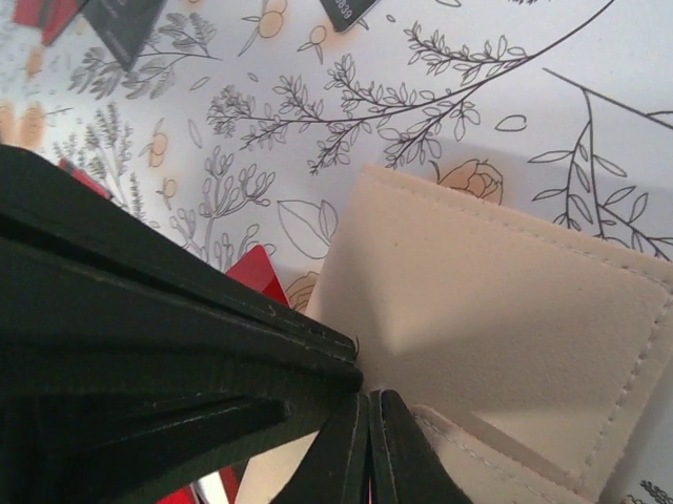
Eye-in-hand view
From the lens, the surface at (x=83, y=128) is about 21.9 cm away.
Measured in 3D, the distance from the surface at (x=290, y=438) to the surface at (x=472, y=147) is 7.8 cm.
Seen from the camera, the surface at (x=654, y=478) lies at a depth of 8.1 cm.
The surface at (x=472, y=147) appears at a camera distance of 10.7 cm.
